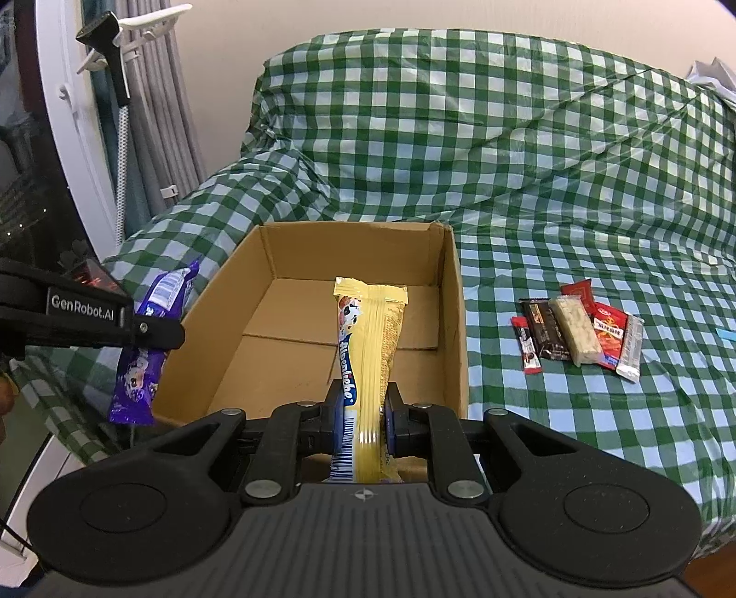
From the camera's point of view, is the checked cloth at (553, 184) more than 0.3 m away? Yes.
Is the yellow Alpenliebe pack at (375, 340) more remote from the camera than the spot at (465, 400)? No.
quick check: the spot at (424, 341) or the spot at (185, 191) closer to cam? The spot at (424, 341).
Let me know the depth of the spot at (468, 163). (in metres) 0.634 m.
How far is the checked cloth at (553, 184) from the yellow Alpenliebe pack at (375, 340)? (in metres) 0.654 m.
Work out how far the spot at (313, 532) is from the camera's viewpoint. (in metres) 0.046 m.
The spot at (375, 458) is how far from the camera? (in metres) 0.111 m.
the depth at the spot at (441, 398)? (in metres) 0.356 m.
